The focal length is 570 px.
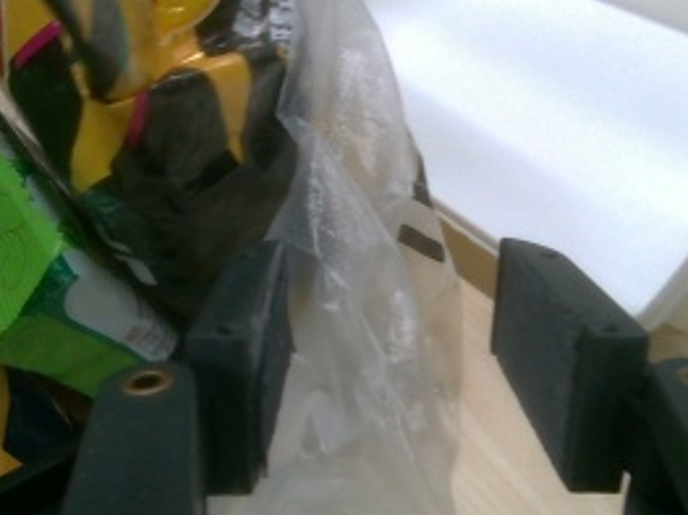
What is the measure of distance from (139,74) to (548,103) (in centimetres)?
23.9

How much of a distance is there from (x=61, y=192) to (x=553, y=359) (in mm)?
101

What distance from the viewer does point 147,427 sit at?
0.058 metres

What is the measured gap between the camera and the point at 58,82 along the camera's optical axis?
0.343 ft

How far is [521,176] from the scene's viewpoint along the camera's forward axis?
0.267 meters

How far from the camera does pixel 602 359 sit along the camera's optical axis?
71 mm

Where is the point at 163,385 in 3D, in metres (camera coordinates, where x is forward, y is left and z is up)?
(0.065, 0.021, -0.015)

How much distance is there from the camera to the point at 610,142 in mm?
272

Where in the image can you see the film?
(364, 168)

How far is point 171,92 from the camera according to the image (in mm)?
106

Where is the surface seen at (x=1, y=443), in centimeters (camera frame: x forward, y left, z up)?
(10.7, 6.4, -3.5)

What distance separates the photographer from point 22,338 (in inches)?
4.27

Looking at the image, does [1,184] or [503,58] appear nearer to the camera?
[1,184]

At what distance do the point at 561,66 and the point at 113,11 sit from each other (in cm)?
26.4

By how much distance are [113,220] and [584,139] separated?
23.2cm

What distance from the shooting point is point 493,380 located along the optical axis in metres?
0.216

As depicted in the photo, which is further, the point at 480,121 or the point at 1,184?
the point at 480,121

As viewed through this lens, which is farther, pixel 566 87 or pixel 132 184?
pixel 566 87
